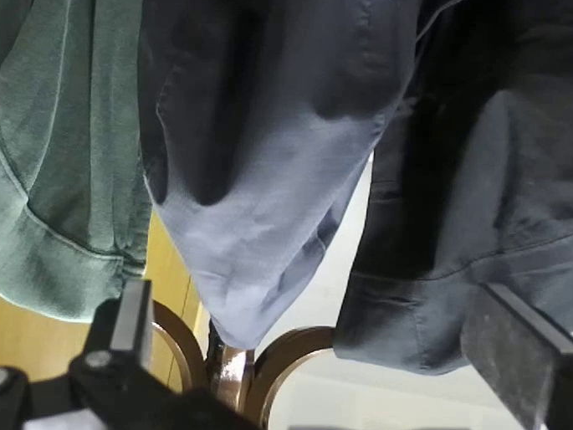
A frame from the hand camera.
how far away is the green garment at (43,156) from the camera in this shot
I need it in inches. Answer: About 14.0 in.
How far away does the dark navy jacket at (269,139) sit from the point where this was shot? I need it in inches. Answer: Approximately 8.7 in.
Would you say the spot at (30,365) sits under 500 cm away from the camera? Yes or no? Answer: yes
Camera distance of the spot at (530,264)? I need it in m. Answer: That's 0.365 m.
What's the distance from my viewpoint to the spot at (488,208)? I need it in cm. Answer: That's 37.8 cm.
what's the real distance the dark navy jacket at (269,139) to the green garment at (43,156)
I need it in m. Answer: They're about 0.203 m apart.
